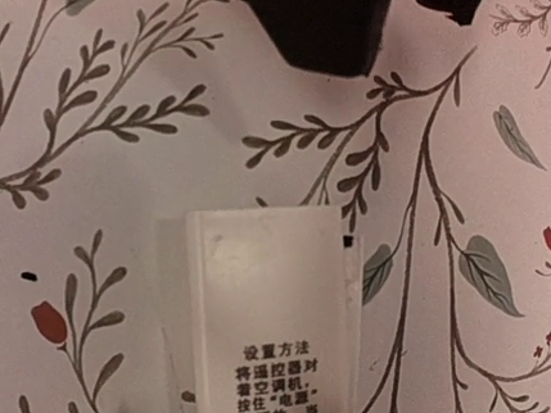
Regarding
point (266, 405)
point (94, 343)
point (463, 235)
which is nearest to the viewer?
point (266, 405)

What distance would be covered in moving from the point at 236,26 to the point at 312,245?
0.07 m

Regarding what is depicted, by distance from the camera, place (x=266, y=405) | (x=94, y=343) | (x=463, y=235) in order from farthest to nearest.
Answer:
(x=463, y=235), (x=94, y=343), (x=266, y=405)

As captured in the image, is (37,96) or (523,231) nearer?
(37,96)

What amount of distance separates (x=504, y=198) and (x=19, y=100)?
0.453ft

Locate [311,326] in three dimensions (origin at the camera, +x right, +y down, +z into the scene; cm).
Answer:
(0.6, 2.1, 7.5)

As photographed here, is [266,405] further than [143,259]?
No

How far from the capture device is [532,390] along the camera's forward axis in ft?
0.39

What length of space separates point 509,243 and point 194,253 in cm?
9.8

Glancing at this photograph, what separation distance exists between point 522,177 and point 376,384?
7.8 centimetres

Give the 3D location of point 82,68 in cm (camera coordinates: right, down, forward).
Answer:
(-4.8, -3.5, 9.9)

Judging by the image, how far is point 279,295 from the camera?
7.4cm

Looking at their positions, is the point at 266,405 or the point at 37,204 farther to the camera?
the point at 37,204

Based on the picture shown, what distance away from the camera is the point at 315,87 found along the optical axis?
0.11 m

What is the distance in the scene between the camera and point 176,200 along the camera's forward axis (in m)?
0.10

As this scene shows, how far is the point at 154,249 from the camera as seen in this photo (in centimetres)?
9.8

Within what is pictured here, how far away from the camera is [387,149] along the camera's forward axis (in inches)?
4.51

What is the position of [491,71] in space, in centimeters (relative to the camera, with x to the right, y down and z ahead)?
(7.1, -4.4, 12.8)

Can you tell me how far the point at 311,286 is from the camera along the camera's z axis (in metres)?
0.08

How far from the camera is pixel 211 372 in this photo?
69 mm

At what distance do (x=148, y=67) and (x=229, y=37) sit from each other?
2.3 centimetres

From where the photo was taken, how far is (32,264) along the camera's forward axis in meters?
0.09

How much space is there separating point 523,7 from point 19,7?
16.9 cm
